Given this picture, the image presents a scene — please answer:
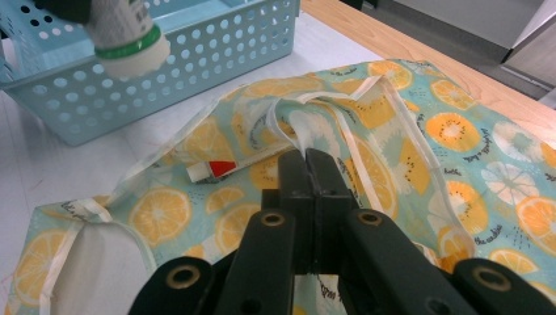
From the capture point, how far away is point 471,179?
23.9 cm

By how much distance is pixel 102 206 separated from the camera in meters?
0.217

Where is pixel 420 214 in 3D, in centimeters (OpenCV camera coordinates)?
(10.0, 4.0, 19.9)

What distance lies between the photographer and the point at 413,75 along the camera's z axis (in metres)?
0.322

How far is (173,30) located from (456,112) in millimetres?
279

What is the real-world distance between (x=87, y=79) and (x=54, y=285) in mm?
155

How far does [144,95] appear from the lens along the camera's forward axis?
0.275 meters

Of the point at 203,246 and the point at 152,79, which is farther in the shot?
the point at 152,79

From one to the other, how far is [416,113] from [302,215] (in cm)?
24.9

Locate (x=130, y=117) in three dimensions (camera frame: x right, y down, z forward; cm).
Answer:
(-14.8, -4.0, 28.5)

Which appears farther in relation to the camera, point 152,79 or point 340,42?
point 340,42

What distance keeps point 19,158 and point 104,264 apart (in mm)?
155

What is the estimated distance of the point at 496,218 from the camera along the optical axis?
8.62 inches

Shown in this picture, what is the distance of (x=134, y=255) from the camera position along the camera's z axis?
0.687ft

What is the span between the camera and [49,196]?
242 mm

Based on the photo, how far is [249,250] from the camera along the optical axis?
0.202 ft

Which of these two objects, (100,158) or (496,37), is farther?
(496,37)
